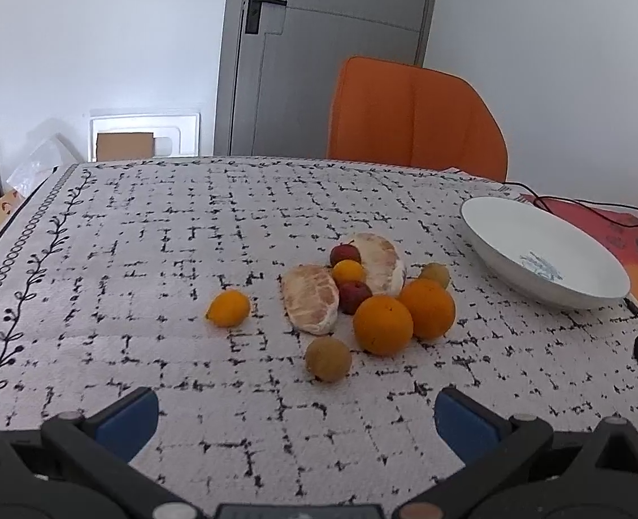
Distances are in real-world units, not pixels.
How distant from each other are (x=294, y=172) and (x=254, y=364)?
35.2 cm

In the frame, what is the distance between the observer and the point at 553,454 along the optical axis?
0.077 metres

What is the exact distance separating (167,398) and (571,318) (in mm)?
357

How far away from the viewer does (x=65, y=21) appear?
126.5 cm

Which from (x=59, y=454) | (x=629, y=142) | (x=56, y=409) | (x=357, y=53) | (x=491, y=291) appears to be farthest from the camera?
(x=357, y=53)

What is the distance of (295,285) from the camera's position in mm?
309

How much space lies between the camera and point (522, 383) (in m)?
0.264

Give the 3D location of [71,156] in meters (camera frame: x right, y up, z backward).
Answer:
(-0.983, 0.431, -1.444)

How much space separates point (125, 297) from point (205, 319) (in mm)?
63

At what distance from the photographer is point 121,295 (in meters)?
0.276

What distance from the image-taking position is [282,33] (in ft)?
5.121

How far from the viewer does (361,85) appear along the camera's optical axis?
81.1cm

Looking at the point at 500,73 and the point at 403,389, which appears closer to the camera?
the point at 403,389

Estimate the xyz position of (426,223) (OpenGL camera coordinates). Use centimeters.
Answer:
(12.1, 4.1, -46.5)

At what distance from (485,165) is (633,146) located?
0.432m

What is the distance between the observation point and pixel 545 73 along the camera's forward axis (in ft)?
3.613

